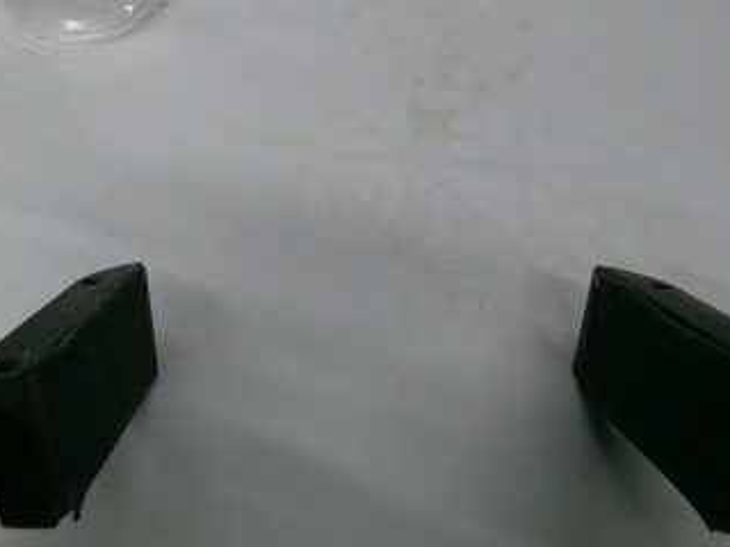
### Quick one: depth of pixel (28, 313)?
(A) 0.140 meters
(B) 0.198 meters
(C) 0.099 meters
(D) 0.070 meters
C

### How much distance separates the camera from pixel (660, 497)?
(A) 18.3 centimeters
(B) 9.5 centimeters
B

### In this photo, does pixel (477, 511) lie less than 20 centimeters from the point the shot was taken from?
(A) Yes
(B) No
A

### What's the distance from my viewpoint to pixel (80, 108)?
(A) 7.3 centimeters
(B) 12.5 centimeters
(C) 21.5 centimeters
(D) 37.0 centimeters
B

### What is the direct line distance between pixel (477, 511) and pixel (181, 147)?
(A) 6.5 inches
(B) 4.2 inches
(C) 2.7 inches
B

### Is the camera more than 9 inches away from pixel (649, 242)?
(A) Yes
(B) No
B

